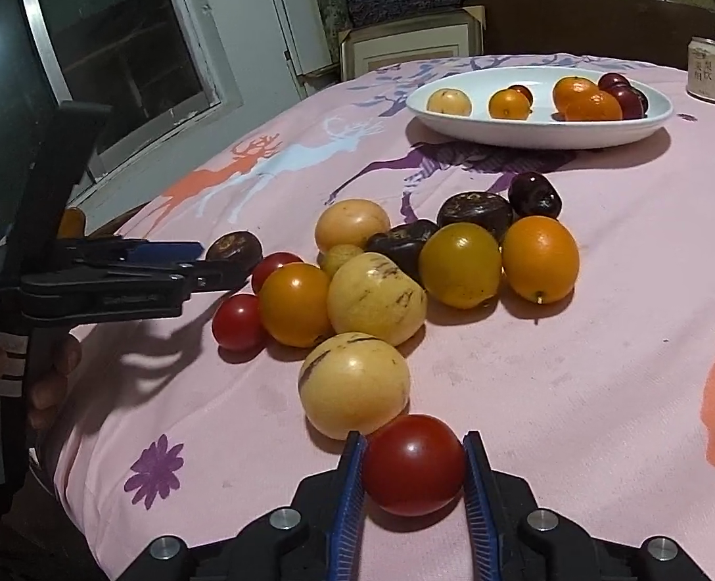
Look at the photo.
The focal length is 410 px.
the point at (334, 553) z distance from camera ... 6.5 centimeters.
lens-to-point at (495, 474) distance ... 8.5 centimeters.
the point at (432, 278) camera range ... 17.1 centimeters.
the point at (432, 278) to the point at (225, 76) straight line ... 154.9 centimeters.
